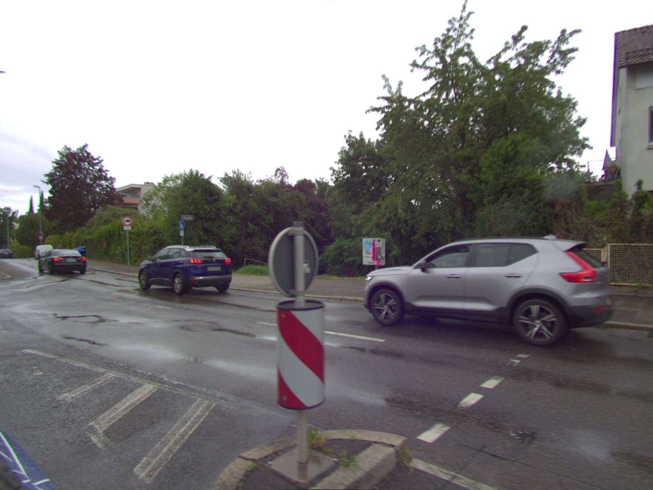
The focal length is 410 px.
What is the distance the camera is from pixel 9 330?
776cm

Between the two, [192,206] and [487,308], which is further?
[192,206]

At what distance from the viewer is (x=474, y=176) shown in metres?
15.5

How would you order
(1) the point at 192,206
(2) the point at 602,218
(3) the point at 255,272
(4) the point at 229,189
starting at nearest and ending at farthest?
(2) the point at 602,218 < (3) the point at 255,272 < (1) the point at 192,206 < (4) the point at 229,189

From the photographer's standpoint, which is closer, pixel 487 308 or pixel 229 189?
pixel 487 308

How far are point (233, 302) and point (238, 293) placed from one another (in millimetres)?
2491

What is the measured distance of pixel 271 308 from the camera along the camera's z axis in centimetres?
1039

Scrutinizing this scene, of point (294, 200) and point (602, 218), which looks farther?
point (294, 200)

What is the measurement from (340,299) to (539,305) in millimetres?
6437

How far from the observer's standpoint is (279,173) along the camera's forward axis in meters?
39.9

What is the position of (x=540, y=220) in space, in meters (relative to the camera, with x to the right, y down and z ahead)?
(6.21, -0.69, 11.71)

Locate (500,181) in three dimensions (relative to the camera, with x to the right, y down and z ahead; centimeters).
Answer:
(550, -196, 1276)

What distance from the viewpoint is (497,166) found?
42.1 ft

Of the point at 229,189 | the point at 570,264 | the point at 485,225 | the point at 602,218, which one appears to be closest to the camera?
the point at 570,264

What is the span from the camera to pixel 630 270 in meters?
5.40

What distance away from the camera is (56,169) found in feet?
189

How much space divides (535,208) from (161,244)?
23.1 metres

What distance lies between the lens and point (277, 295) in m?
13.7

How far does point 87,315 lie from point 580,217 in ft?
42.4

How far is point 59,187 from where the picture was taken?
55.7 metres

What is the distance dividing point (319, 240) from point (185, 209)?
15.9 meters

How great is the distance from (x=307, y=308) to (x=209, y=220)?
19.1 m

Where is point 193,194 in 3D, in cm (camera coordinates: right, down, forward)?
(-881, -327, 2712)
